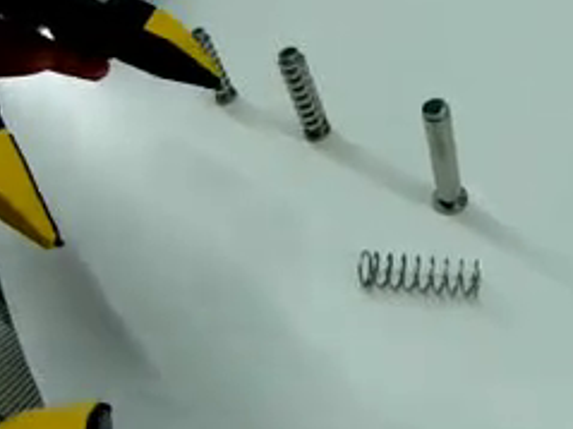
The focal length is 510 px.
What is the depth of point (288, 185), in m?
0.28
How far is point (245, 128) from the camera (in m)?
0.33
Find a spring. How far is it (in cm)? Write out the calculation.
Pixel: (432, 274)
Edge pixels: (357, 267), (481, 280)
Size in the image = √((481 − 357)² + (280 − 267)²) = 125 px
Physical size ≈ 5.6 cm
Depth = focal length × physical size / size in the image = 510 × 5.6 / 125 = 22.8 cm
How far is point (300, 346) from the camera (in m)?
0.20
